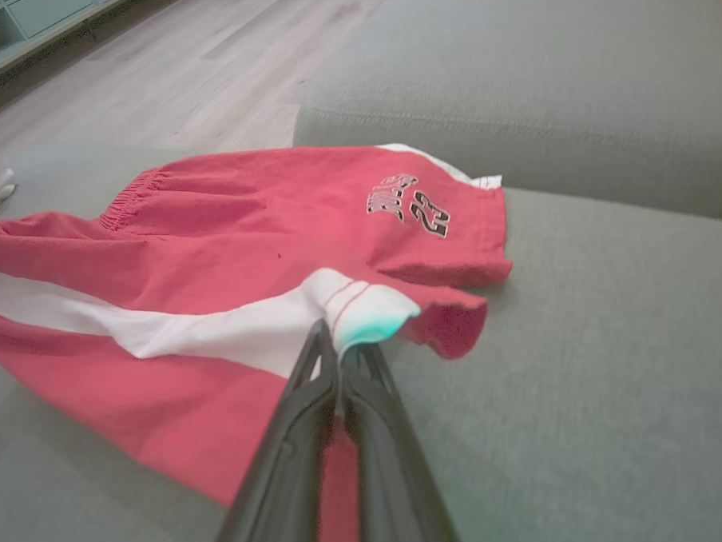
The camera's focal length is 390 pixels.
closest between the spot at pixel (140, 333) and the spot at pixel (646, 18) = spot at pixel (140, 333)
farther from viewpoint the spot at pixel (107, 272) vs the spot at pixel (587, 286) = spot at pixel (587, 286)
the spot at pixel (648, 399) → the spot at pixel (140, 333) length (inches) = 10.2
the spot at pixel (648, 399) distance from viewpoint (inches) = 7.8
depth to the spot at pixel (91, 316) (inches) = 7.9
the spot at pixel (537, 402) range from camera (inches) = 7.9
range the spot at pixel (587, 286) to the spot at pixel (91, 316) (inches) = 11.4
